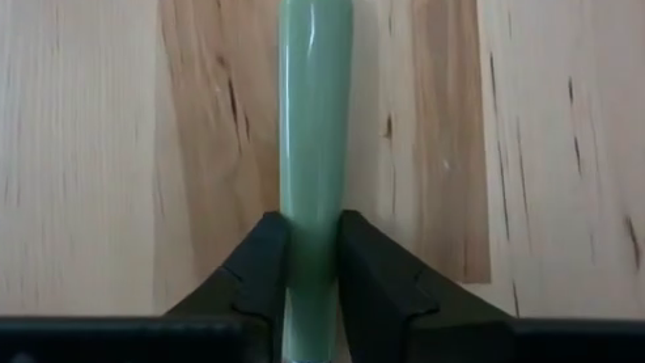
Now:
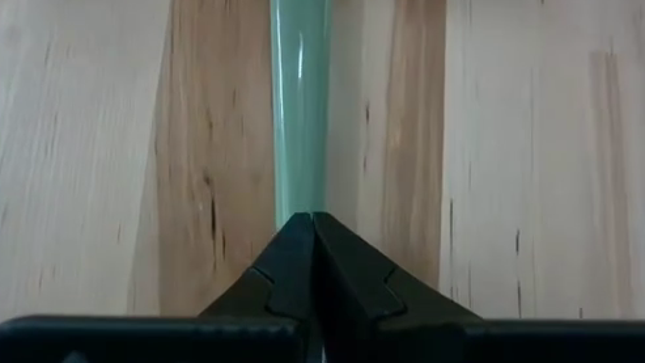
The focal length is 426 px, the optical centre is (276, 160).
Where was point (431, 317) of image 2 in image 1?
on the gripper
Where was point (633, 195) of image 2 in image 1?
out of view
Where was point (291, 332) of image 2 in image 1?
on the gripper
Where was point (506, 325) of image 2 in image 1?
on the gripper
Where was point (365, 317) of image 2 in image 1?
on the gripper
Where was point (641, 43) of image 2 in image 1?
out of view
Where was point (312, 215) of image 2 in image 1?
on the gripper
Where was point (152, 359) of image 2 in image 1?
on the gripper
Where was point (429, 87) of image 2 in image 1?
out of view
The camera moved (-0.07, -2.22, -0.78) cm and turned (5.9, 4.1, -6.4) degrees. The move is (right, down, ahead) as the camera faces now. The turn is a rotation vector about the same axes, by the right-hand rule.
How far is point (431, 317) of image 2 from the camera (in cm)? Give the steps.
Same point in image 1: it moves with the camera, so can't triangulate
Depth by eye: about 5.8 cm
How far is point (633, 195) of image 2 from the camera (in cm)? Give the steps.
Same point in image 1: out of view, so can't triangulate
Depth by eye: about 12.5 cm
